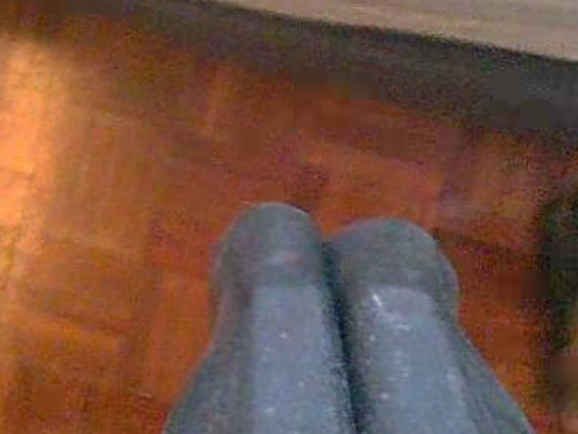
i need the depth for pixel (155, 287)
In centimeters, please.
70.7 cm.
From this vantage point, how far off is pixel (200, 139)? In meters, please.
0.684 m.
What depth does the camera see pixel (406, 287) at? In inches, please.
3.0 in.
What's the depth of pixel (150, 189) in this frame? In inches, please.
27.5 in.
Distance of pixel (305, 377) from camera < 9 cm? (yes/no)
Yes.
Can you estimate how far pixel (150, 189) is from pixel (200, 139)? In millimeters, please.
71 mm.
